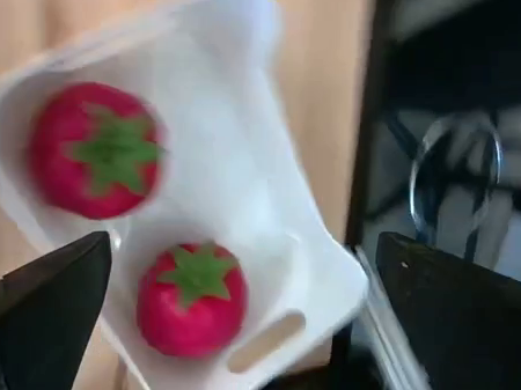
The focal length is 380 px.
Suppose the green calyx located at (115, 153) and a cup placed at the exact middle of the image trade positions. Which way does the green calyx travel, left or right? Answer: right
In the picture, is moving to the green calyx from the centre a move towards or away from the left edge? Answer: towards
